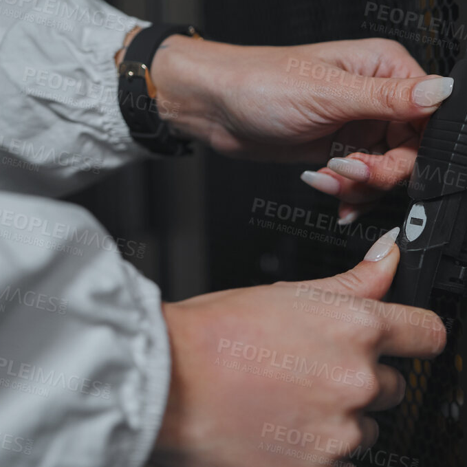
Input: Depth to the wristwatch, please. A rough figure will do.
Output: Estimated at 0.44 m.
